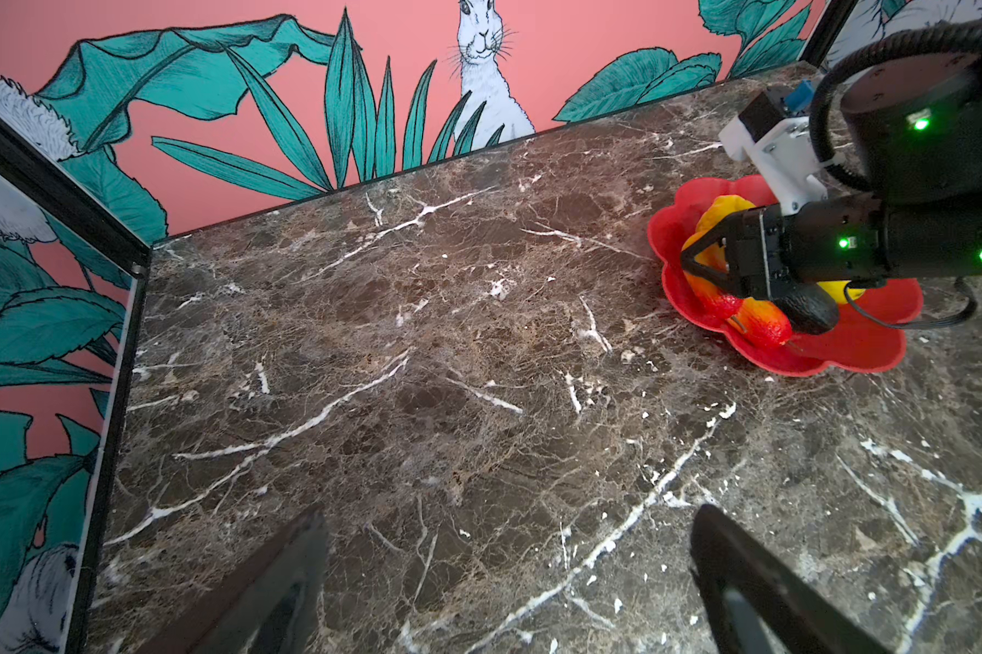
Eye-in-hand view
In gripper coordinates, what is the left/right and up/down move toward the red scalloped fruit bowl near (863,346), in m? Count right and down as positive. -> 0.333, 0.090
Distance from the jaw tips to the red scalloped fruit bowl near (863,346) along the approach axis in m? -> 0.229
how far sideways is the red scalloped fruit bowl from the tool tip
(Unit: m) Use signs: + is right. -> 0.333
